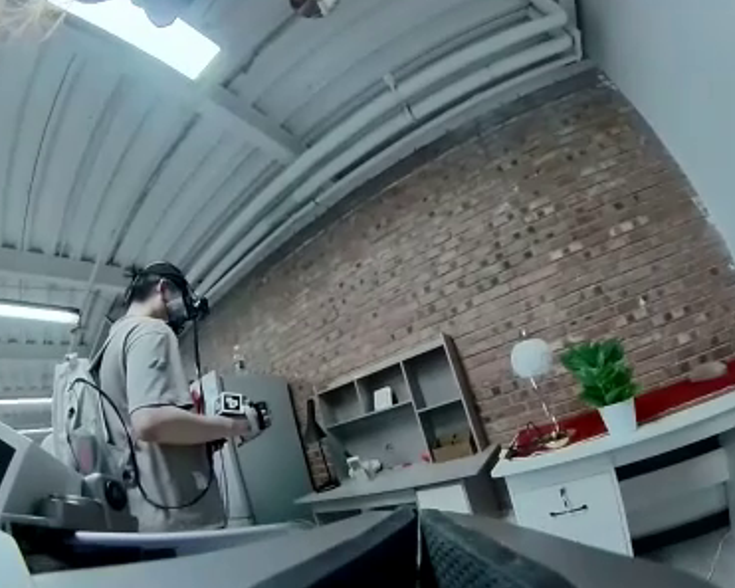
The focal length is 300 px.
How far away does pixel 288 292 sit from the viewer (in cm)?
232.8

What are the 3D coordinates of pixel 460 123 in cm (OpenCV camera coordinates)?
(55.0, -111.0, 179.9)

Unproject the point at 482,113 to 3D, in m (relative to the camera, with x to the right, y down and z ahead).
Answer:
(0.670, -1.166, 1.730)

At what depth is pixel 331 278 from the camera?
2089 millimetres

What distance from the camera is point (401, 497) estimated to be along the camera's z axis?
40.42 inches

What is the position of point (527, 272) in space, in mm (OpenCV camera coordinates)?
(779, -133, 1357)

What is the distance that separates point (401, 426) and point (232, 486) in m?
1.001

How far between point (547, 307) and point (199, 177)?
2.475m

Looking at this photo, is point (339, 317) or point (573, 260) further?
point (339, 317)

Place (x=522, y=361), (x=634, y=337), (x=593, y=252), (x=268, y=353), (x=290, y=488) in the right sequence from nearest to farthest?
(x=522, y=361), (x=634, y=337), (x=593, y=252), (x=290, y=488), (x=268, y=353)

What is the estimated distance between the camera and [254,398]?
5.854 feet

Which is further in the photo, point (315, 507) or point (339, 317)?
point (339, 317)

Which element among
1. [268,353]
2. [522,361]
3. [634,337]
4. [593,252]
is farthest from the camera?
[268,353]

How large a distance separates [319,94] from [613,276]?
2002mm

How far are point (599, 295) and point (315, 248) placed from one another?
183.4cm

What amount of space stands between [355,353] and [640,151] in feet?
6.481

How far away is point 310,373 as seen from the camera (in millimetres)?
2026

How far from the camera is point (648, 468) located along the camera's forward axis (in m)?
0.729

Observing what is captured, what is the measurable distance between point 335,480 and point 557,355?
4.523 feet

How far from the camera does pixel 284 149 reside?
2.010 m

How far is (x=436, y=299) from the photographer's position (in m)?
1.604

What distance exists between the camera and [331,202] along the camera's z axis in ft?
7.374

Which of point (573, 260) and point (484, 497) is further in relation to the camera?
point (573, 260)
